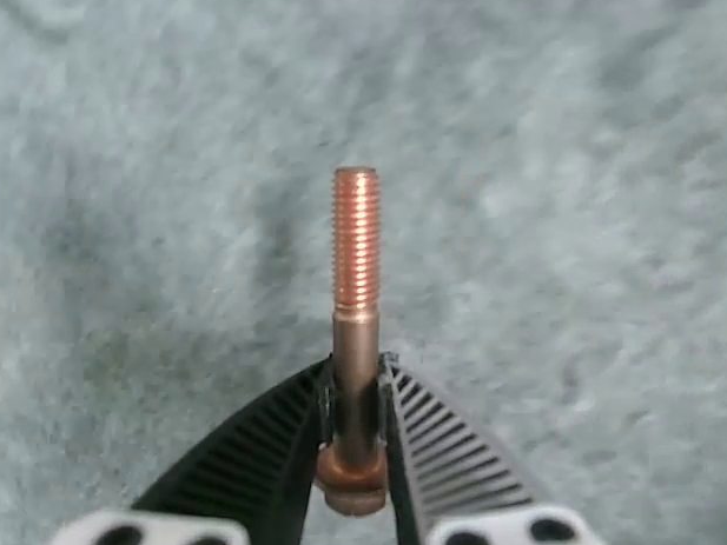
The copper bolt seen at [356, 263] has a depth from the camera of eleven centimetres.
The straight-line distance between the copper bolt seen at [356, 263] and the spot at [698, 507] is fourteen centimetres.
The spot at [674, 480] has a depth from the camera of sixteen centimetres.
